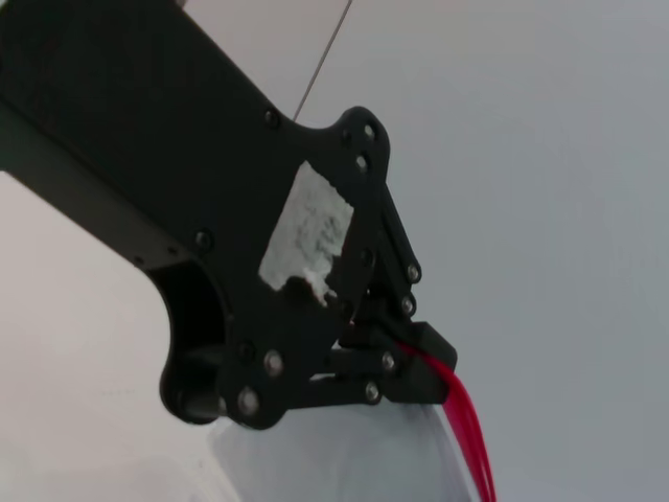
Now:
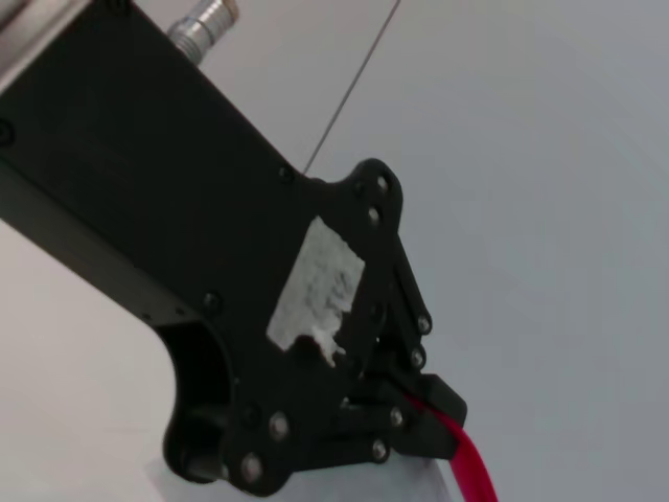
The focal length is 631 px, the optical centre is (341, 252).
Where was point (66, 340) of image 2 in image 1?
[59, 305]
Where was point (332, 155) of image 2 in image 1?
[315, 111]
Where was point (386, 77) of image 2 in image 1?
[365, 30]
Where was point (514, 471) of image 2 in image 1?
[504, 405]
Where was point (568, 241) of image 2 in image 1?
[549, 180]
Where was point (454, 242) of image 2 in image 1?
[438, 189]
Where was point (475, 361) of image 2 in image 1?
[462, 303]
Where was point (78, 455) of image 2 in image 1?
[78, 415]
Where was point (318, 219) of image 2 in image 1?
moved
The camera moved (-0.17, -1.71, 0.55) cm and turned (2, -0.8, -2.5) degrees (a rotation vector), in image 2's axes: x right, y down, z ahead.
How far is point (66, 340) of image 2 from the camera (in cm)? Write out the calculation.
Match in image 1: (59, 305)
Lens distortion: small
Without the rotation = (59, 305) rotated by (-2, 0.8, 2.5) degrees = (66, 315)
Parallax in y = 315 − 340 = -25 px
Pixels from centre = 315 − 252 = 63 px
Depth = (focal length × move down − pixels from centre × move ahead) ÷ parallax = (631 × (-1.71) − 63 × 0.55) ÷ (-25) = (-1079.01 − 34.65) ÷ (-25) = -1113.66 ÷ (-25) = 44.5 cm
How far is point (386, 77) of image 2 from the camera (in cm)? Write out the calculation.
Match in image 1: (365, 30)
Lens distortion: small
Without the rotation = (365, 30) rotated by (-2, 0.8, 2.5) degrees = (383, 56)
Parallax in y = 56 − 77 = -21 px
Pixels from centre = 56 − 252 = -196 px
Depth = (focal length × move down − pixels from centre × move ahead) ÷ parallax = (631 × (-1.71) − (-196) × 0.55) ÷ (-21) = (-1079.01 − (-107.8)) ÷ (-21) = -971.21 ÷ (-21) = 46.2 cm
